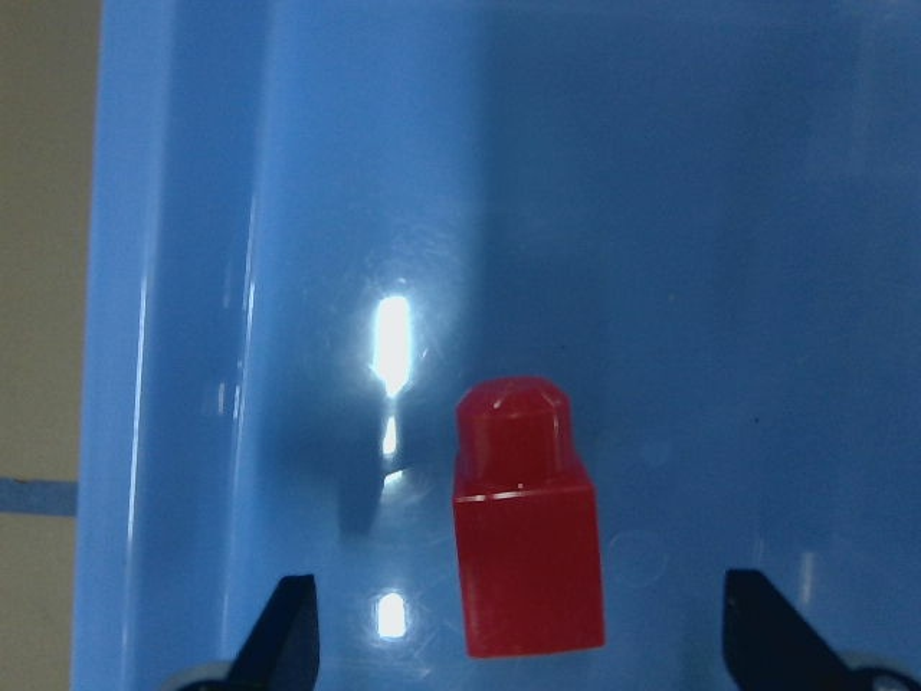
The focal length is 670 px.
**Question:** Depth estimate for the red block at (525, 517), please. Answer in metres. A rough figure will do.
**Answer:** Approx. 0.14 m

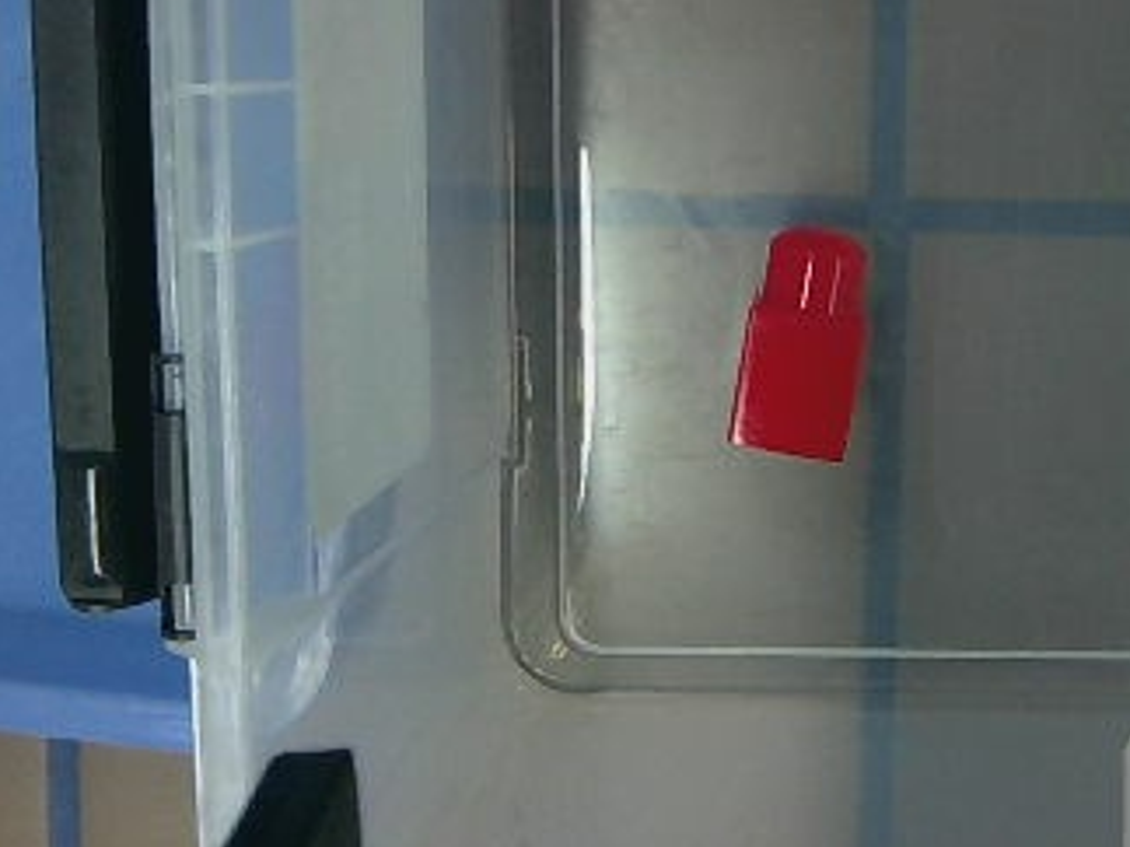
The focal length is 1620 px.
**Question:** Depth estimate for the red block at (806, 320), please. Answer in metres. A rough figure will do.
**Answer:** Approx. 0.41 m

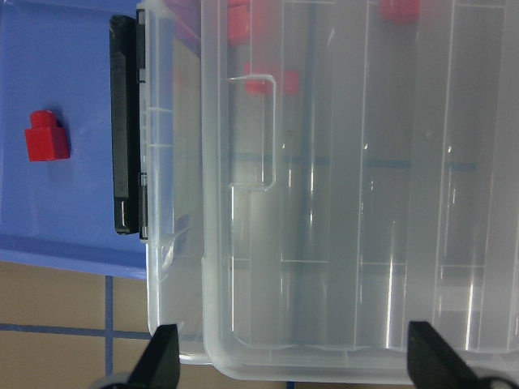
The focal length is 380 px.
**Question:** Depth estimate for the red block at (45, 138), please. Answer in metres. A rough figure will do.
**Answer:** Approx. 0.42 m

